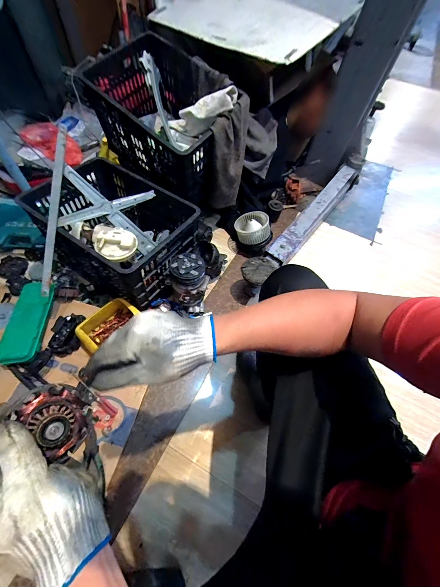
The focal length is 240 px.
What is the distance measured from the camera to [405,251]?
1288mm

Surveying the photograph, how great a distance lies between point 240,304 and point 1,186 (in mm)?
1182

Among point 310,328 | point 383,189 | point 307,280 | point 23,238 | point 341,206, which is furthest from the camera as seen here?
point 383,189

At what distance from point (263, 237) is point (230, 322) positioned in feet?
2.704

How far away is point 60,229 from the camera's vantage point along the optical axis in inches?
26.95

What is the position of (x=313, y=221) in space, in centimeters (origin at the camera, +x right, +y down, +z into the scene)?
(43.1, -33.1, 111.4)

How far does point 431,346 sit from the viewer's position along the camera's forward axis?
22.8 centimetres

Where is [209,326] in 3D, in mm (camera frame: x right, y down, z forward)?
(-12, 40, 287)

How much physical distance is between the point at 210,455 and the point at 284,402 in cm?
41.3

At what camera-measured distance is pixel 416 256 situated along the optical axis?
50.63 inches

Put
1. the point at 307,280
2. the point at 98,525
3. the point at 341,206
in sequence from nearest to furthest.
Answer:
the point at 98,525 < the point at 307,280 < the point at 341,206

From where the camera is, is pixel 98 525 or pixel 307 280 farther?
pixel 307 280

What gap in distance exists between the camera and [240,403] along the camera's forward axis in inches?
29.16

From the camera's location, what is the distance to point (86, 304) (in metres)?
0.854

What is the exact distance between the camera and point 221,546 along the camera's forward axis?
0.571 metres

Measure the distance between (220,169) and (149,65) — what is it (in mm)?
439

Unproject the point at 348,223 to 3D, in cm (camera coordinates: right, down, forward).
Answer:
(71.8, -38.8, 134.3)

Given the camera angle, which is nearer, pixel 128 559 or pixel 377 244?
pixel 128 559

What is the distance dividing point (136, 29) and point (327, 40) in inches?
35.74

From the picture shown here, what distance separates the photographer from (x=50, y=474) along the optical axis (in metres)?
0.203

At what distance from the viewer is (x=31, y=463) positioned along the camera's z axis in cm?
20.3

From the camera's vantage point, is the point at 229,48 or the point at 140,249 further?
the point at 229,48

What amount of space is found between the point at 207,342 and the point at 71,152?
1.283m
